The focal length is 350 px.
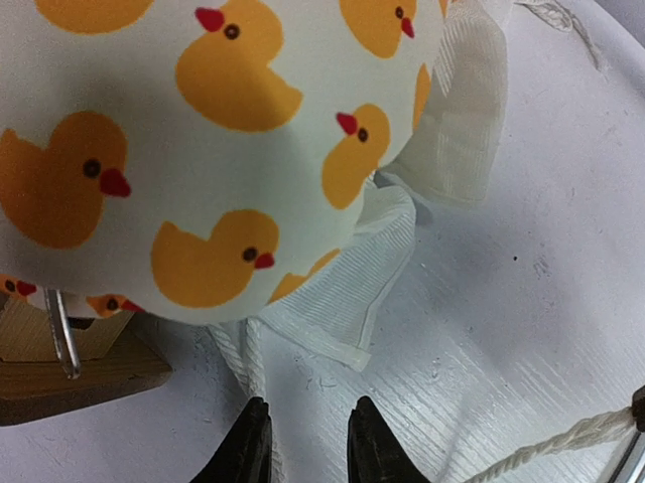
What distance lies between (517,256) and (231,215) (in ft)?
0.55

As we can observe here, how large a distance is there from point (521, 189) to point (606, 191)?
84mm

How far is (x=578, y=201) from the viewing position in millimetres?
173

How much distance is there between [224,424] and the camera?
0.419 feet

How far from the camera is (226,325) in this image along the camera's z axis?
0.14 m

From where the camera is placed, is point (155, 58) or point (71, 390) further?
point (71, 390)

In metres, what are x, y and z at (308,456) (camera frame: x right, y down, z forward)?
(-0.002, 0.093, 0.126)

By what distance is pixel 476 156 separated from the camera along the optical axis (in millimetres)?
105

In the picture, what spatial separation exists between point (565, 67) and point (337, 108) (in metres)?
0.30

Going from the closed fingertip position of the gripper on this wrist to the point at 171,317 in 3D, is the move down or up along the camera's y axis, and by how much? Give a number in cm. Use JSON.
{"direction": "up", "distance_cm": 4.2}

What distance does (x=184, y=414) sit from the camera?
0.419ft

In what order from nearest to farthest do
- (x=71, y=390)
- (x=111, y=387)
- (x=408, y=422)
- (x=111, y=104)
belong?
(x=111, y=104) < (x=71, y=390) < (x=111, y=387) < (x=408, y=422)

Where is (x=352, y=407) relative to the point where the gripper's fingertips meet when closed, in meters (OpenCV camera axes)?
(0.017, 0.020, 0.040)

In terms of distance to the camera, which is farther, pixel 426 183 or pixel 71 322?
pixel 426 183

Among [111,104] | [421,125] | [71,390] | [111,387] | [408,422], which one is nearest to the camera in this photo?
[111,104]

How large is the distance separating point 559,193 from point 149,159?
21.9 cm

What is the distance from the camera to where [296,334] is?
13.3 cm

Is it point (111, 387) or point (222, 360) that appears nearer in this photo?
point (111, 387)

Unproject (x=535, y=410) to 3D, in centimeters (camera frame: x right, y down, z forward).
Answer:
(11.2, 8.8, 13.4)

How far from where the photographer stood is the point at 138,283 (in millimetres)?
38

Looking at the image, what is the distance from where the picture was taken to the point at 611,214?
6.78 inches

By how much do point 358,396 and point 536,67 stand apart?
26.3 centimetres

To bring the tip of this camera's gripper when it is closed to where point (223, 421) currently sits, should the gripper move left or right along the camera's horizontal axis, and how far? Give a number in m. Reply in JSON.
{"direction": "left", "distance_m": 0.038}

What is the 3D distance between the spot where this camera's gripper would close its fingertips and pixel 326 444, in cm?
5.0

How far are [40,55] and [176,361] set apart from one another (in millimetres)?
136

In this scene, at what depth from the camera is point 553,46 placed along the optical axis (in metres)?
0.22

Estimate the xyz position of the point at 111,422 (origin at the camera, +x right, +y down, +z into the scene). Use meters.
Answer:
(-0.093, 0.085, 0.123)
